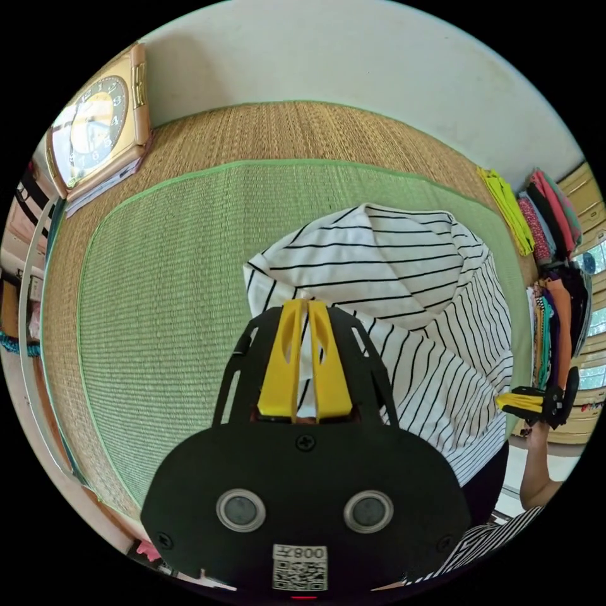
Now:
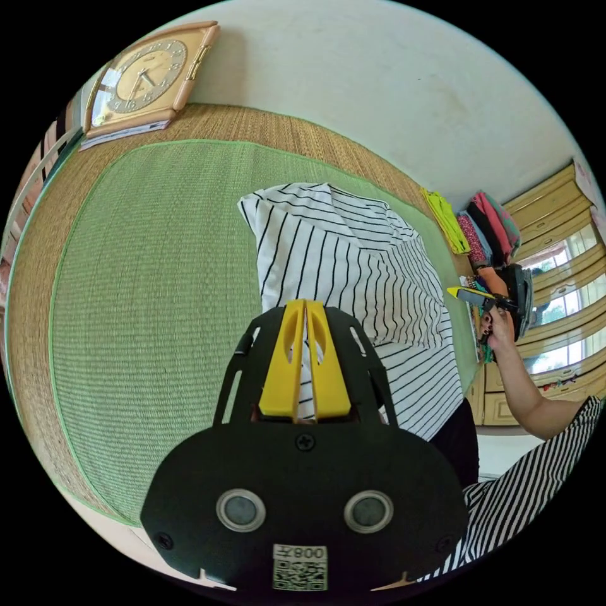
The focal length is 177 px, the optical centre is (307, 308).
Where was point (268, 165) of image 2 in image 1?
[268, 194]
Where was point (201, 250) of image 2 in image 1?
[200, 372]
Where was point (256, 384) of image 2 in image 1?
on the gripper
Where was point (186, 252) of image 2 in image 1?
[185, 374]
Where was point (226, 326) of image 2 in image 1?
hidden
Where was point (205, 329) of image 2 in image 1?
hidden
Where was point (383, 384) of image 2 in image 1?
on the gripper
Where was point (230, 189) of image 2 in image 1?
[216, 261]
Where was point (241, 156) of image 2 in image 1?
[227, 190]
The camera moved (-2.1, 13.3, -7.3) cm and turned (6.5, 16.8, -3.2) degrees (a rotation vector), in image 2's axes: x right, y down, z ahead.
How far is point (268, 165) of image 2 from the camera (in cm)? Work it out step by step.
In image 1: (268, 194)
Lens distortion: too large to triangulate
Depth by eye: about 24.2 cm
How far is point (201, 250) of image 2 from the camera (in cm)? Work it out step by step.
In image 1: (200, 372)
Lens distortion: too large to triangulate
Depth by eye: about 17.4 cm
